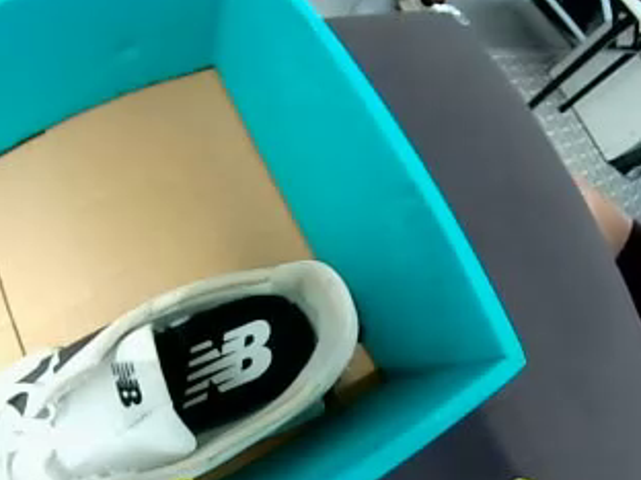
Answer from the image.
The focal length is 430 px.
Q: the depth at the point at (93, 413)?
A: 5.7 inches
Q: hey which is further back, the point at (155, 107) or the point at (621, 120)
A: the point at (621, 120)
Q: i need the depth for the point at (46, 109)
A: 10.5 inches
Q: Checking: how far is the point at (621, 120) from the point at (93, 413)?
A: 83.4 inches
